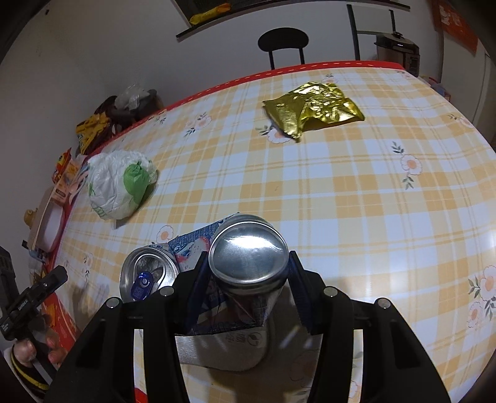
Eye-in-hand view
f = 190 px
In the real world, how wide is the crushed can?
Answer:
~4.7 centimeters
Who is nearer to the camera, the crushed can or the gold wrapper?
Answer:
The crushed can
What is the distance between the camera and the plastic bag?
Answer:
~23.3 centimeters
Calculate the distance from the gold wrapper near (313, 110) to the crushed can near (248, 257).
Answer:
~21.3 centimeters
